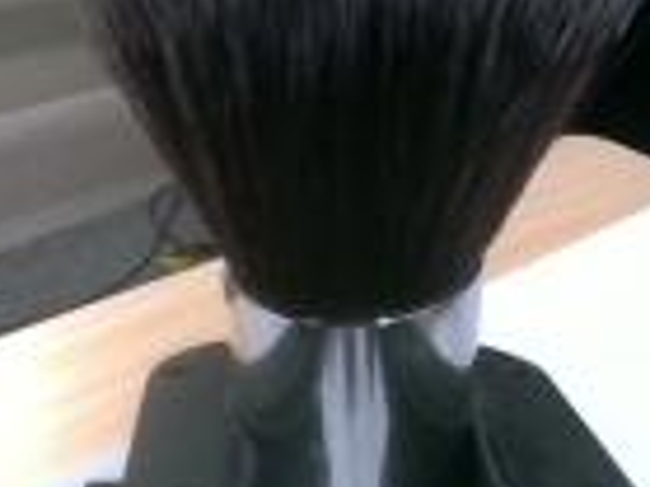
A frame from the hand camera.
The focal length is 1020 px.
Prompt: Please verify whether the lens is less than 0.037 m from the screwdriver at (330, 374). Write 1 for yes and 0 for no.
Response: I can't find the screwdriver in this picture.

Prompt: Can you measure the makeup brush at (371, 133) to pixel (63, 278)? Use m.
Response: Around 1.610 m.

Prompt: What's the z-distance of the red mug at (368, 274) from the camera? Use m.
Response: I can't answer that: there isn't a red mug in the photo.

Prompt: Give me the range from the camera to pixel (67, 58). Use m.
Response: Around 1.543 m.

Prompt: Is pixel (287, 475) in front of pixel (35, 77), as seen from the camera? Write 1 for yes and 0 for no.
Response: 1

